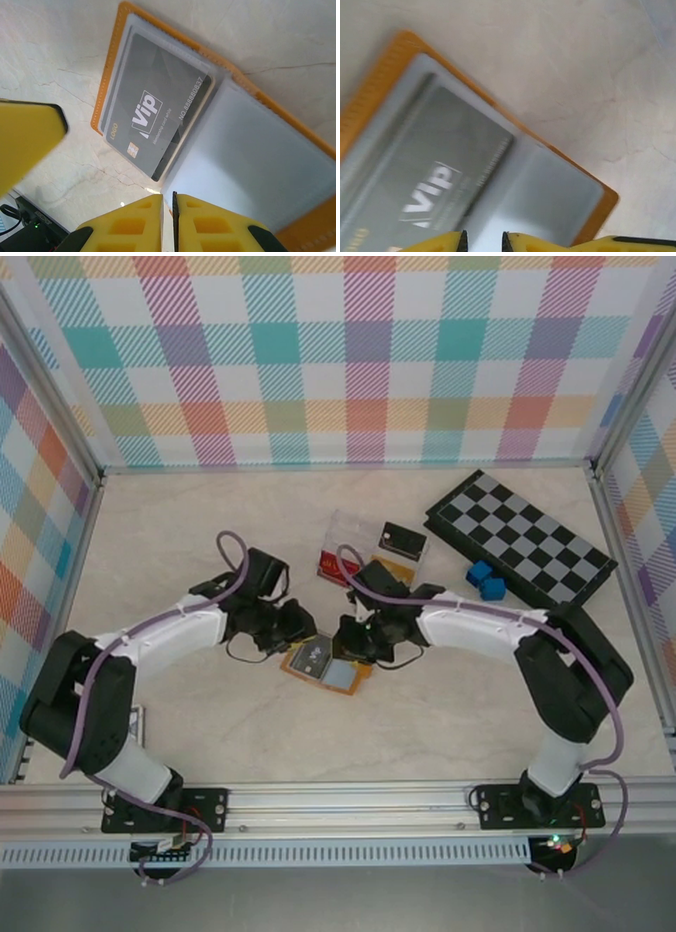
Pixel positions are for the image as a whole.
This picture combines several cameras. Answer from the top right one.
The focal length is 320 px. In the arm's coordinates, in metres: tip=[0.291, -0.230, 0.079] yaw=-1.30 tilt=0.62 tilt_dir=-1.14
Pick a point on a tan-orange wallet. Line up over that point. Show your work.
Tan-orange wallet: pixel (375, 89)
Spot straight below the gripper: (413, 177)
Error right in the picture ≈ -0.010 m
Error up in the picture ≈ 0.038 m
Picture right, in the arm's axes = (cos(yaw), sin(yaw)) = (cos(-1.30), sin(-1.30)) = (0.267, -0.964)
Picture up, in the arm's axes = (-sin(yaw), cos(yaw)) = (0.964, 0.267)
Move = error right · picture right + error up · picture up = -0.010 · (0.267, -0.964) + 0.038 · (0.964, 0.267) = (0.034, 0.020) m
Target = tip + move = (0.291, -0.230) + (0.034, 0.020) = (0.325, -0.210) m
Distance to move = √(0.034² + 0.020²) = 0.039 m
Lined up before the move (within 0.02 m)? 0.039 ≥ 0.02, so no
